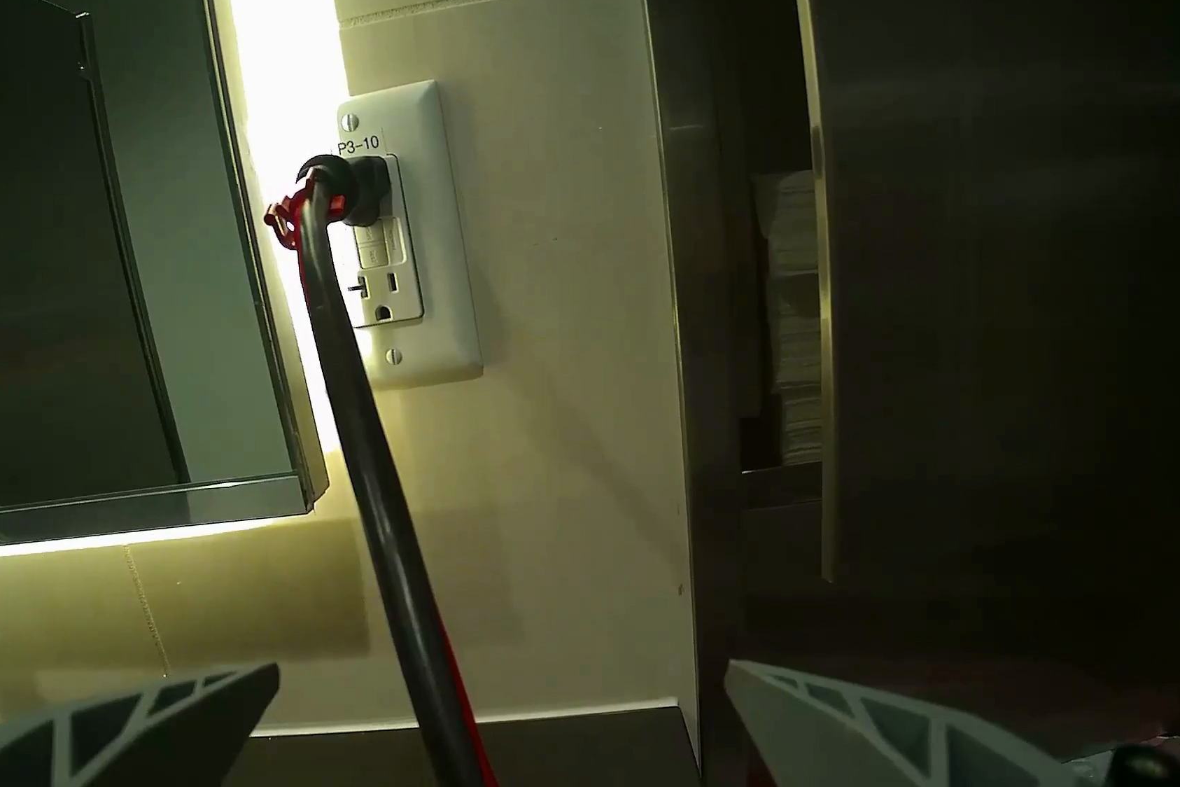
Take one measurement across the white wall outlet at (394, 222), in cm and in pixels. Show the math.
Physical size: about 12.1 cm
Endpoints: (374, 92), (420, 384)
Apparent size = sqrt((420 - 374)^2 + (384 - 92)^2) = 296 px
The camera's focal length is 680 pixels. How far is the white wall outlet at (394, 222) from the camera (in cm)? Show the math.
Distance from the camera = focal length * physical size / apparent size = 680 * 12.1 / 296 = 27.8 cm
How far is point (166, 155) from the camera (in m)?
0.23
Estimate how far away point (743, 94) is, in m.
0.25
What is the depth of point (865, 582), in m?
0.32
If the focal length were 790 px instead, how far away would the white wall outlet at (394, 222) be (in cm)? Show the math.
Distance from the camera = focal length * physical size / apparent size = 790 * 12.1 / 296 = 32.3 cm
